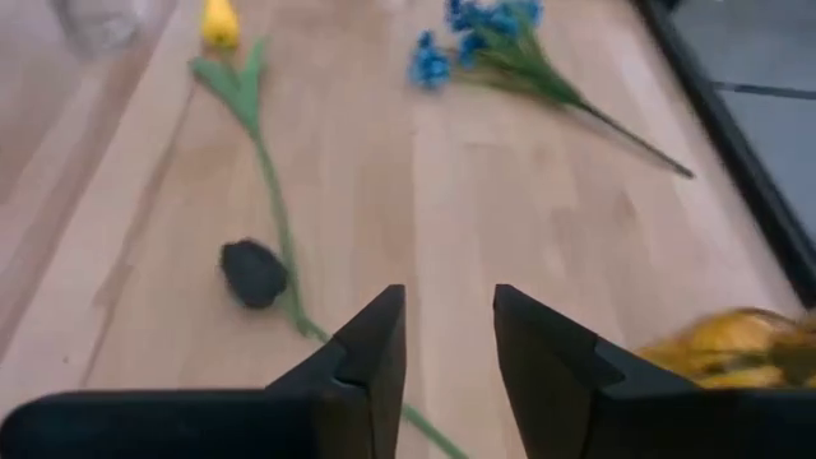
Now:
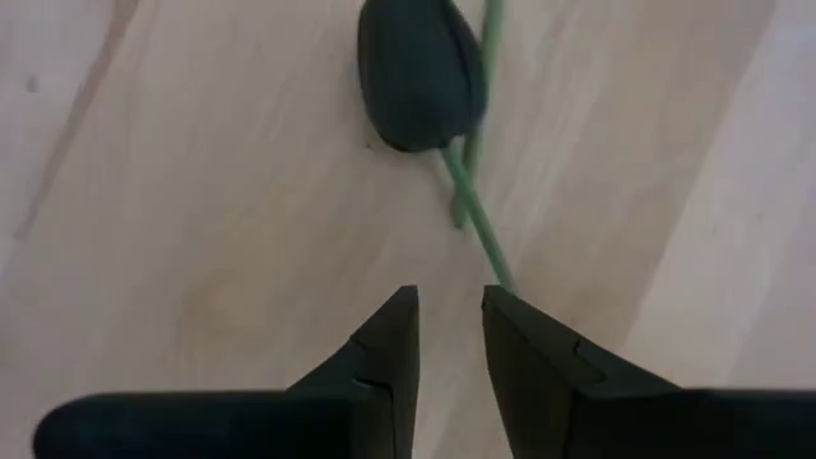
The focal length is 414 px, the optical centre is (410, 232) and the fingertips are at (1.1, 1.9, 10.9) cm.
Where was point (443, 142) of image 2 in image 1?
[273, 298]
